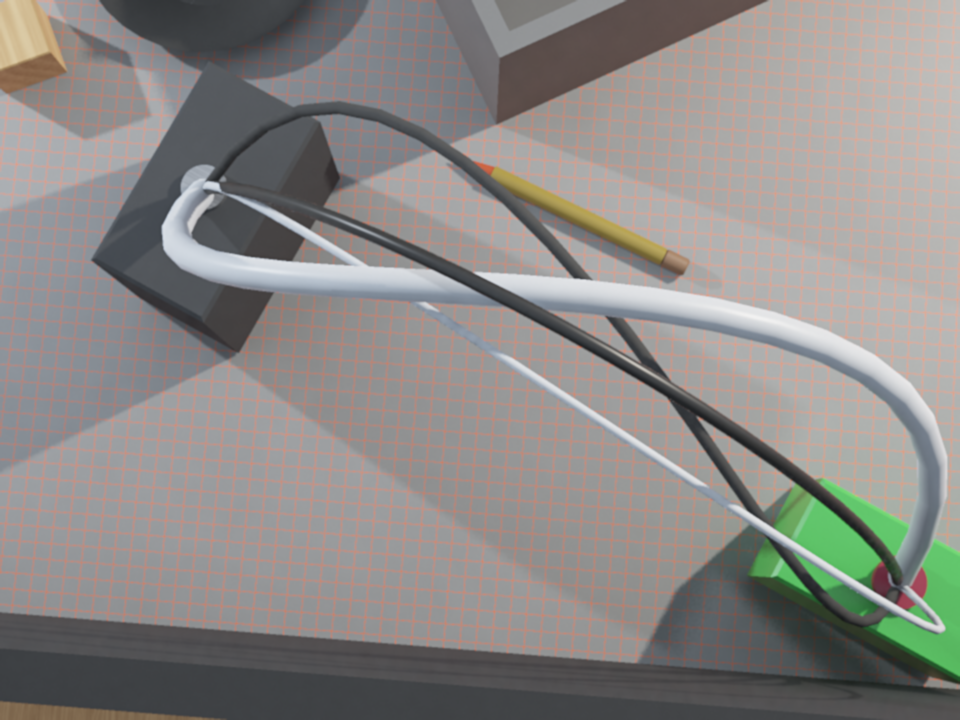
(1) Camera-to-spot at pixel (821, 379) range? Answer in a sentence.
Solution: The camera sees the spot at pixel (821, 379) at a depth of 868 millimeters.
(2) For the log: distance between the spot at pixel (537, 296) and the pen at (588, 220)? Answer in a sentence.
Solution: The segment joining the spot at pixel (537, 296) and the pen at (588, 220) has a length of 275 millimeters.
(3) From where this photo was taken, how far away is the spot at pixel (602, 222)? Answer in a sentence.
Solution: The spot at pixel (602, 222) is at a depth of 868 millimeters.
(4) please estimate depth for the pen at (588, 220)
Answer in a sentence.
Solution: Relative to the camera, the pen at (588, 220) sits at a depth of 868 millimeters.
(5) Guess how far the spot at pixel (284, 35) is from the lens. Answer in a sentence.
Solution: The spot at pixel (284, 35) is at a depth of 891 millimeters.
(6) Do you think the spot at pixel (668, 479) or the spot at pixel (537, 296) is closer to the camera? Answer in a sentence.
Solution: Of the spot at pixel (668, 479) and the spot at pixel (537, 296), the shallower in depth is the spot at pixel (537, 296).
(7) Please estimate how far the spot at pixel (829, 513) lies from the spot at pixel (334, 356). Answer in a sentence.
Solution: Going straight from the spot at pixel (829, 513) to the spot at pixel (334, 356) covers 278 millimeters.
